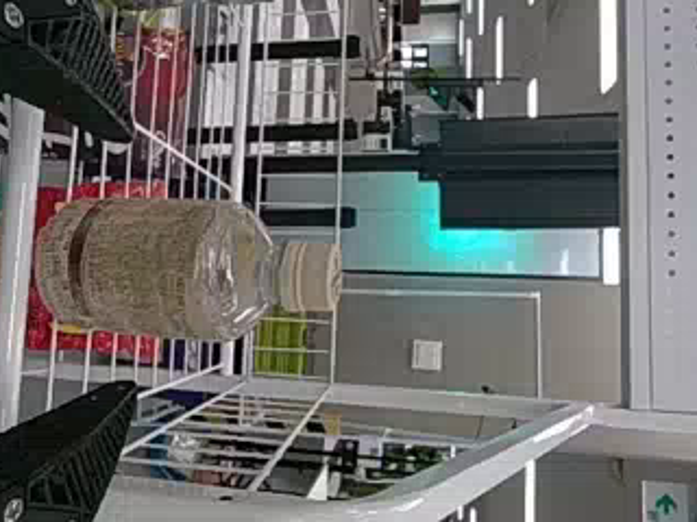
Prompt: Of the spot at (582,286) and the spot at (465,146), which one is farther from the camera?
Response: The spot at (582,286).

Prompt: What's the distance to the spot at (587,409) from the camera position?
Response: 37 cm.

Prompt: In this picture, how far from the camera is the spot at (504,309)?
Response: 197 cm.

